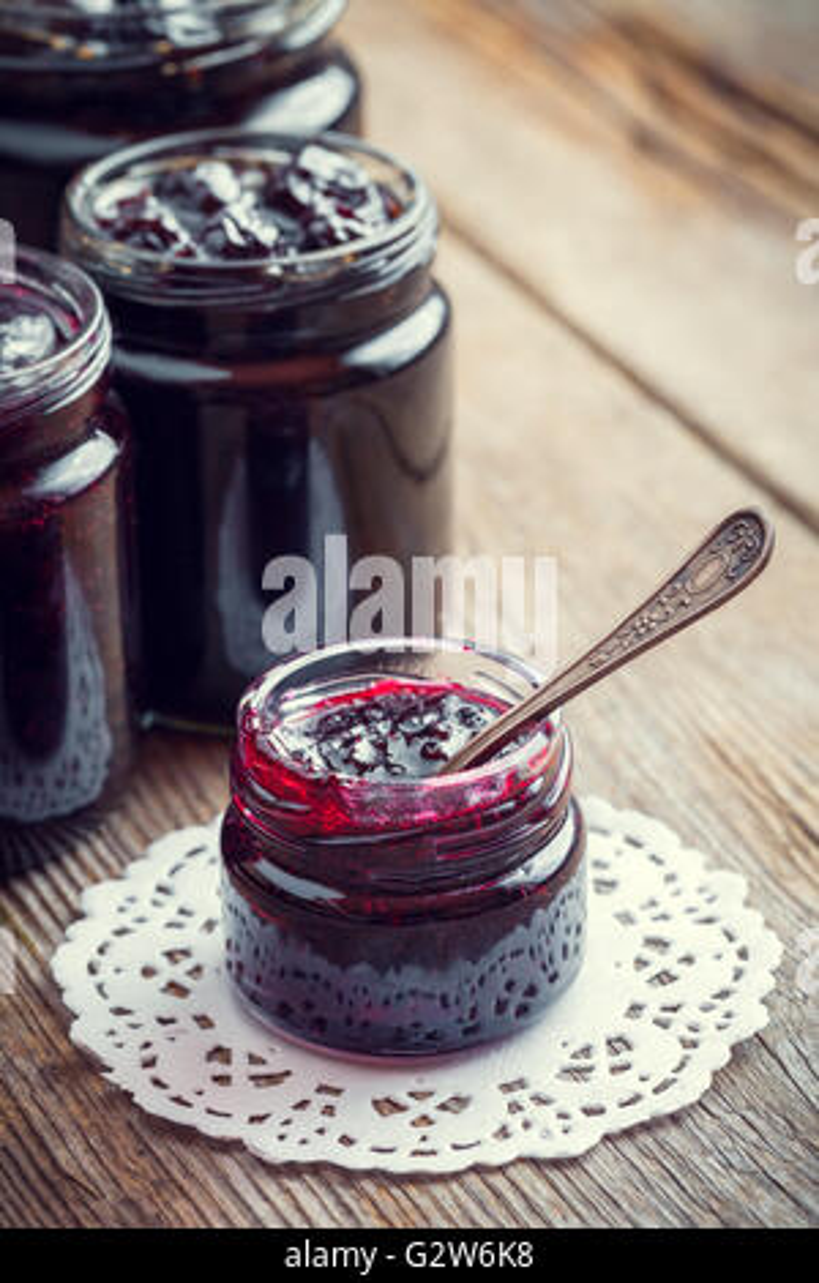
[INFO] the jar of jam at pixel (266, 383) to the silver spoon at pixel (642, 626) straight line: 97mm
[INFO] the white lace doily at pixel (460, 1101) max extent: 111mm
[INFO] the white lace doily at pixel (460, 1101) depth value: 554mm
